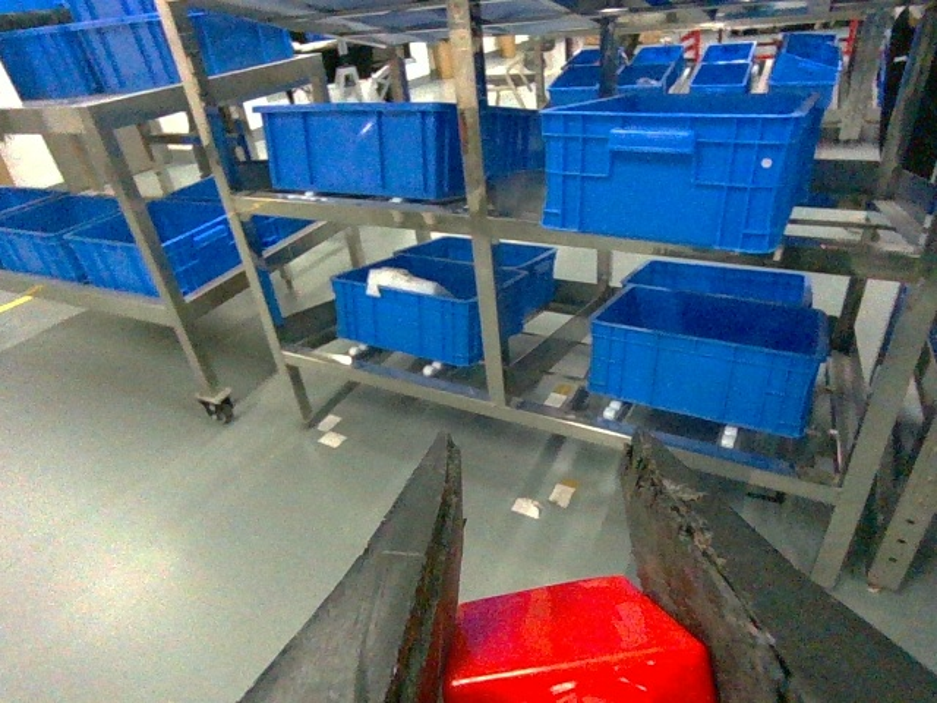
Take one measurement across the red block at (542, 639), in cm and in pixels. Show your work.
True size ≈ 3.1 cm
Opposite edges: (454, 639), (697, 639)
Size in the image = 697 - 454 = 243 px
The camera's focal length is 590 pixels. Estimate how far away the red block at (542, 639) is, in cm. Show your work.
Depth = focal length × true size / size in the image = 590 × 3.1 / 243 = 7.5 cm
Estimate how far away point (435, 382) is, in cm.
136.6
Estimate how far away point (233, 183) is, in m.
1.340
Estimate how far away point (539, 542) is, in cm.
129.0
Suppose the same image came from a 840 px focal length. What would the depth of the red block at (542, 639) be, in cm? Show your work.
Depth = focal length × true size / size in the image = 840 × 3.1 / 243 = 10.7 cm
